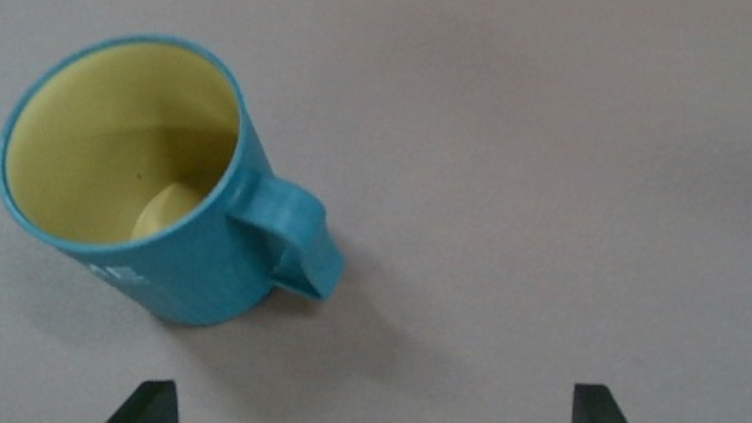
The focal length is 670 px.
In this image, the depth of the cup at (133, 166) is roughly 28.0 cm.
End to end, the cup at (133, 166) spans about 11.7 cm.
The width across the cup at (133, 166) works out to 6.7 cm.
